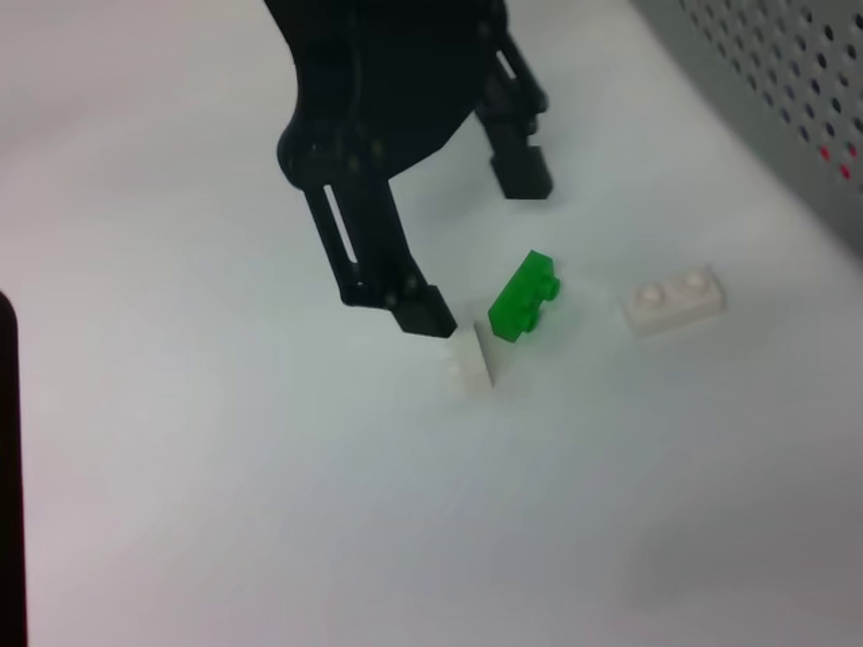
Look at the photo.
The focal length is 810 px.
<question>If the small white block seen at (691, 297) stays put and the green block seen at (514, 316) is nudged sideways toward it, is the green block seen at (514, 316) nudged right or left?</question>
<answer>right</answer>
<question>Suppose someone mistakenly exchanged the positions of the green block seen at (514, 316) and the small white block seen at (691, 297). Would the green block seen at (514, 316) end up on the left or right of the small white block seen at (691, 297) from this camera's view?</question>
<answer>right</answer>
